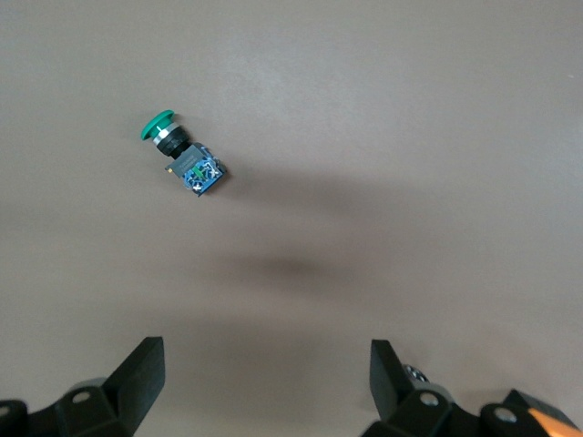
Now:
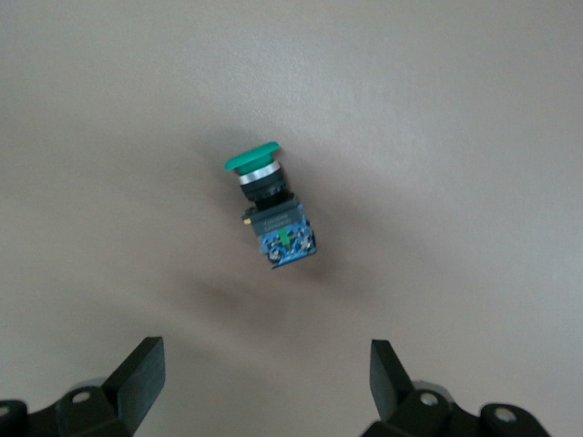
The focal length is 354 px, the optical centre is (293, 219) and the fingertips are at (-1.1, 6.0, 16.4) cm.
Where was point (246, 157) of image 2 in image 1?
[150, 125]
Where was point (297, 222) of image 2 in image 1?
[202, 158]
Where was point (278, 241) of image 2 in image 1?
[195, 176]
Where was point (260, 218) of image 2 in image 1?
[176, 164]
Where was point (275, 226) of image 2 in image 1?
[188, 166]
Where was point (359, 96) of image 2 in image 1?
[218, 59]
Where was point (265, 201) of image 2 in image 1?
[175, 151]
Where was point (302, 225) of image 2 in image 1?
[207, 160]
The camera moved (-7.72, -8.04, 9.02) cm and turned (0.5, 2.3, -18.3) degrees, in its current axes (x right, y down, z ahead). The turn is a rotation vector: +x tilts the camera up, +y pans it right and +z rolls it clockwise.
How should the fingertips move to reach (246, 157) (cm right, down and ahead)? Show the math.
Same point in image 1: (150, 125)
Lens distortion: small
Corrected for the turn = (150, 125) rotated by (-0.5, -2.3, 18.3) degrees = (171, 84)
Parallax in x = 171 - 246 = -75 px
Pixels from centre = 171 - 293 = -122 px
Depth = (focal length · move right - pixels from centre · move ahead) / parallax = (354 · (-7.72) - (-122) · 9.02) / (-75) = (-2732.88 - (-1100.44)) / (-75) = -1632.44 / (-75) = 21.8 cm
Right of the camera = (x - centre x) · depth / focal length = (246 - 293) · 21.8 / 354 = -2.9 cm
Down from the camera = (y - centre y) · depth / focal length = (157 - 219) · 21.8 / 354 = -3.8 cm
Offset = (right, down, depth) - fingertips = (-2.9, -3.8, 21.8) - (-1.1, 6.0, 16.4) = (-1.8, -9.8, 5.4) cm
Between the fingers? no
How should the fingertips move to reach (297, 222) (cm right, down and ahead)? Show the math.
Same point in image 1: (202, 158)
Lens distortion: small
Corrected for the turn = (202, 158) rotated by (-0.5, -2.3, 18.3) degrees = (211, 133)
Parallax in y = 133 - 222 = -89 px
Pixels from centre = 133 - 219 = -86 px
Depth = (focal length · move down - pixels from centre · move ahead) / parallax = (354 · (-8.04) - (-86) · 9.02) / (-89) = (-2846.16 - (-775.72)) / (-89) = -2070.44 / (-89) = 23.3 cm
Right of the camera = (x - centre x) · depth / focal length = (297 - 293) · 23.3 / 354 = 0.3 cm
Down from the camera = (y - centre y) · depth / focal length = (222 - 219) · 23.3 / 354 = 0.2 cm
Offset = (right, down, depth) - fingertips = (0.3, 0.2, 23.3) - (-1.1, 6.0, 16.4) = (1.4, -5.8, 6.9) cm
Between the fingers? no
